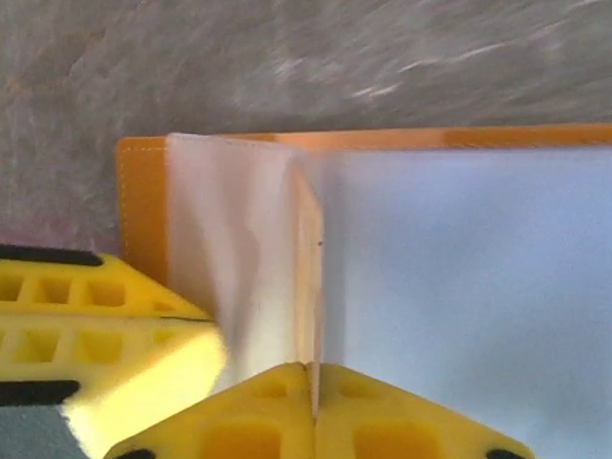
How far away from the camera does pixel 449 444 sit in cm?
6.7

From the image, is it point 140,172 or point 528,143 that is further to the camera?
point 140,172

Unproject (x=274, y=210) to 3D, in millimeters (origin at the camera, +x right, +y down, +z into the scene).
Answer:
(-8, -5, 131)

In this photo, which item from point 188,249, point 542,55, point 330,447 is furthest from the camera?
point 188,249

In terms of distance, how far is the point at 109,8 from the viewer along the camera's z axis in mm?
179

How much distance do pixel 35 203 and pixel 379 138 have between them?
0.161 m

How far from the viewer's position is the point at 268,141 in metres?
0.138

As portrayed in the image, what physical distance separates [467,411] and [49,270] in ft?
0.338

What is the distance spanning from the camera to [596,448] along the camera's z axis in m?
0.093

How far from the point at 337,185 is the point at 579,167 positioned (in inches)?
1.98

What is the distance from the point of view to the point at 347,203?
0.120m

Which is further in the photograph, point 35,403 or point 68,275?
point 68,275

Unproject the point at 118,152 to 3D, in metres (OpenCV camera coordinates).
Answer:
(-0.063, -0.026, 0.180)

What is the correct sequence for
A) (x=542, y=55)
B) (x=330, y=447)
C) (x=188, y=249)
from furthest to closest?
(x=188, y=249)
(x=542, y=55)
(x=330, y=447)

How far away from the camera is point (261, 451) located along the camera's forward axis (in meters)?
0.074

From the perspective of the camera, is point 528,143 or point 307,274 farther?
point 307,274

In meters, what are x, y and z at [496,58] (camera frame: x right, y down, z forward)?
(0.037, -0.033, 0.100)

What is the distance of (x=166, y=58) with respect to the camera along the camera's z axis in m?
0.161

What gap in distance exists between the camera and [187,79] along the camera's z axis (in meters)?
0.156

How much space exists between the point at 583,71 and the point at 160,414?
112 millimetres

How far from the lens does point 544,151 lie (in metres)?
0.094

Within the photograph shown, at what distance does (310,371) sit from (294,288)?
41 mm

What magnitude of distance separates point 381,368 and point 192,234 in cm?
6.7
